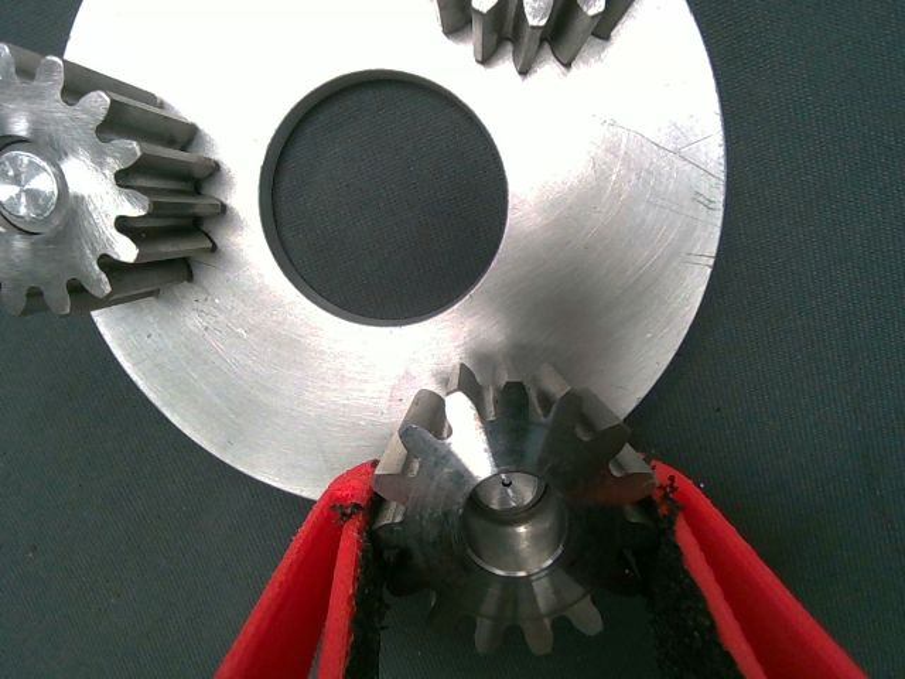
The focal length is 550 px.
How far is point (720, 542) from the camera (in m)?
0.071
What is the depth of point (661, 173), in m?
0.108
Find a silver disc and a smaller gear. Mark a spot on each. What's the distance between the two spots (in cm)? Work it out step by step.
Silver disc: at (297, 392), depth ≈ 11.9 cm
Smaller gear: at (514, 484), depth ≈ 8.4 cm
Offset in the image plane ≈ 4.5 cm
Depth offset = 11.9 - 8.4 = 3.5 cm
Distance = √(offset in the image plane² + depth offset²) = √(4.5² + 3.5²) = 5.7 cm
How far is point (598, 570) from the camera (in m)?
0.077
